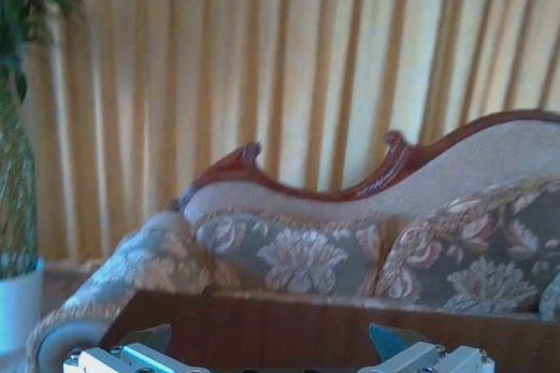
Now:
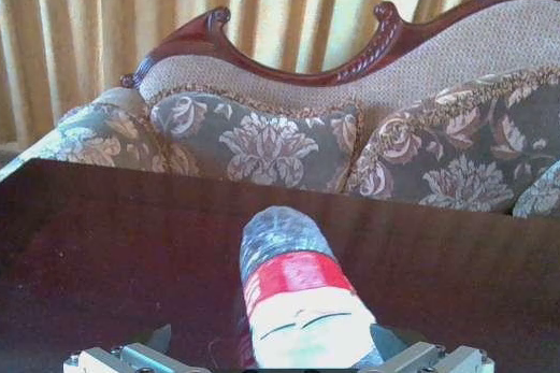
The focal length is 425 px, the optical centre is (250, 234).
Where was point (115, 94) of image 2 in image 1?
[164, 218]
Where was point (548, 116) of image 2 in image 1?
[555, 219]
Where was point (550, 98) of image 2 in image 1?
[553, 203]
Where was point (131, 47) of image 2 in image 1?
[172, 177]
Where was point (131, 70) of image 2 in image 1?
[174, 196]
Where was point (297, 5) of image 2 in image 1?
[315, 135]
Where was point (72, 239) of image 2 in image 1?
[186, 349]
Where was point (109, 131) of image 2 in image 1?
[163, 252]
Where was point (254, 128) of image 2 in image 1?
[288, 242]
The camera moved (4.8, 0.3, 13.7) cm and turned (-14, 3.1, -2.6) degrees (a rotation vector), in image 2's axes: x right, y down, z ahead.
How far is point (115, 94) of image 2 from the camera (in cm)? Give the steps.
Match in image 1: (164, 218)
Lens distortion: small
Without the rotation = (164, 218) rotated by (14, -3.1, 2.6) degrees = (139, 105)
Shift in x = 139 − 115 = 24 px
Pixels from centre = 139 − 250 = -111 px
Depth = (focal length × move right − pixels from centre × move ahead) / shift = (425 × 4.8 − (-111) × 13.7) / 24 = (2040 − (-1520.7)) / 24 = 3560.7 / 24 = 148.4 cm
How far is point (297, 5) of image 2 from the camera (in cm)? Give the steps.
Match in image 1: (315, 135)
Lens distortion: small
Without the rotation = (315, 135) rotated by (14, -3.1, 2.6) degrees = (304, 21)
Shift in y = 21 − 5 = 16 px
Pixels from centre = 21 − 234 = -213 px
Depth = (focal length × move down − pixels from centre × move ahead) / shift = (425 × 0.3 − (-213) × 13.7) / 16 = (127.5 − (-2918.1)) / 16 = 3045.6 / 16 = 190.3 cm
